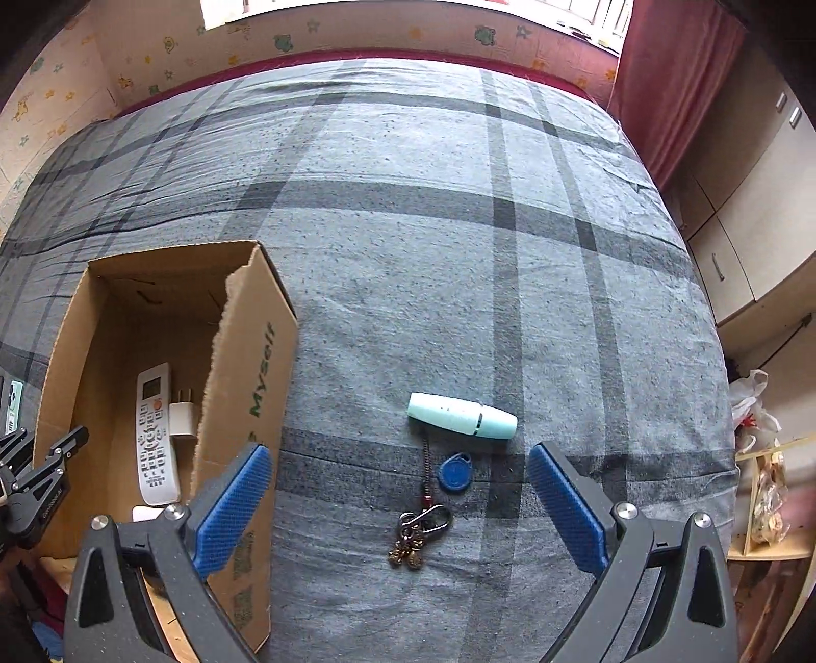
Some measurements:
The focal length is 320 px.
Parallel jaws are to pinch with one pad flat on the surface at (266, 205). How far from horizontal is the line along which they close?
90 deg
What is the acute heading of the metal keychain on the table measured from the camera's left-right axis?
75 deg
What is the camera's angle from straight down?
25 deg
